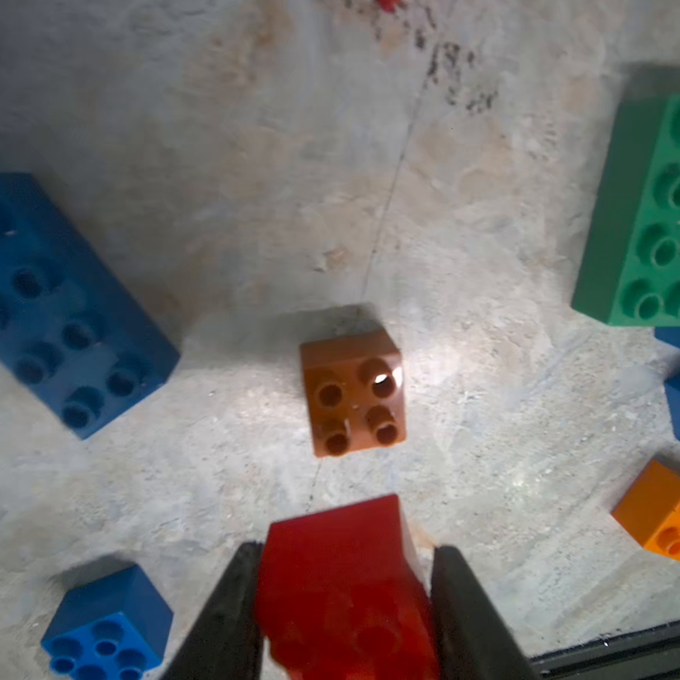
**Question:** I'm about to grab the small brown brick at (352,393). How wide is it?
a: 91 millimeters b: 30 millimeters c: 44 millimeters d: 63 millimeters
**Answer:** b: 30 millimeters

**Question:** When you look at this picture and think about how far things are from the camera, which would you say is nearer, the small brown brick at (352,393) or the red brick at (337,584)?
a: the small brown brick b: the red brick
**Answer:** b: the red brick

